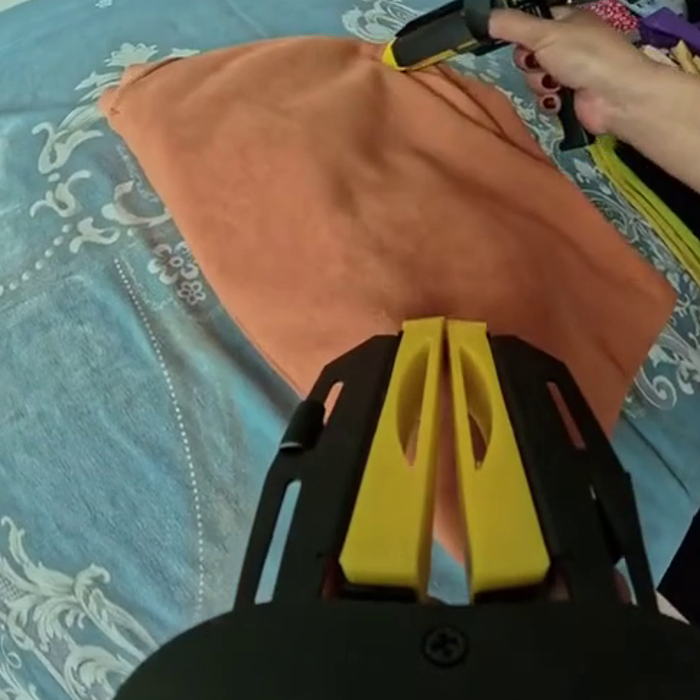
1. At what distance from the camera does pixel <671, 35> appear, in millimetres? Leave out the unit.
348
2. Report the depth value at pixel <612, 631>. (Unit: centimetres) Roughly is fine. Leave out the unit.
4
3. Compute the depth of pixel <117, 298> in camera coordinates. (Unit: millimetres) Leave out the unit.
317
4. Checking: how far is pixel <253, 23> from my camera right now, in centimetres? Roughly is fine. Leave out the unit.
50
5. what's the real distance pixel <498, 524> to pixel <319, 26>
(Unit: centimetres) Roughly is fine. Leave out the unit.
72
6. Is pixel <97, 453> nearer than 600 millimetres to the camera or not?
yes
